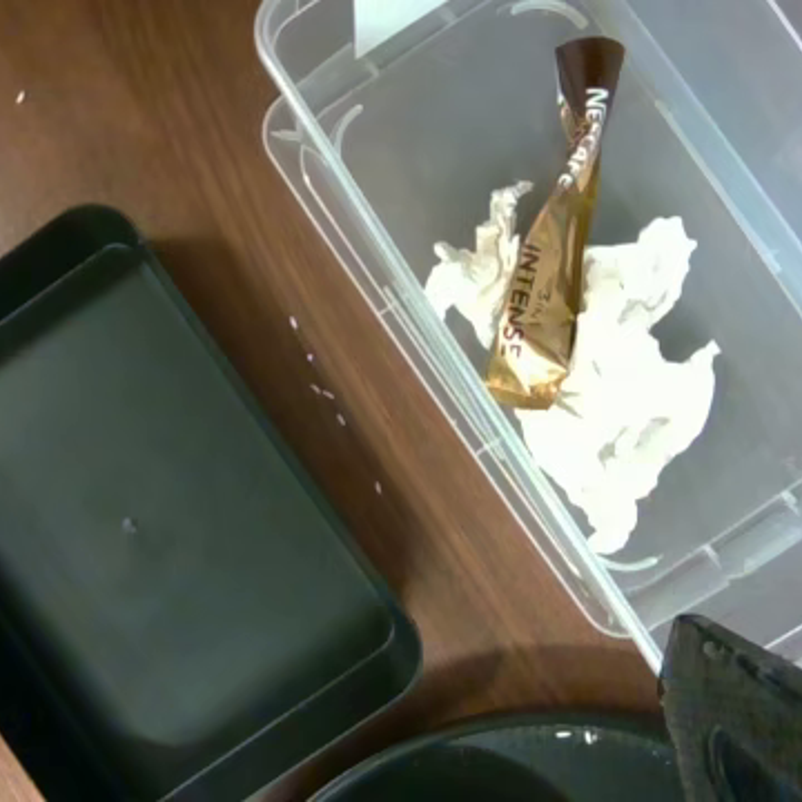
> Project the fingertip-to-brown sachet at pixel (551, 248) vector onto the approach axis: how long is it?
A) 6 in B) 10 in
B) 10 in
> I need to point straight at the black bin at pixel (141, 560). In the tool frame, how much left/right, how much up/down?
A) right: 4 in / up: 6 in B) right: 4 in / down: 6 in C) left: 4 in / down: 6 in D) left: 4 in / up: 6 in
C) left: 4 in / down: 6 in
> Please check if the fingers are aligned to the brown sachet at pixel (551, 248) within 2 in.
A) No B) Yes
A) No
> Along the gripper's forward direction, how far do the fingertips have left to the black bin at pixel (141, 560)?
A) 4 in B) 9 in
B) 9 in
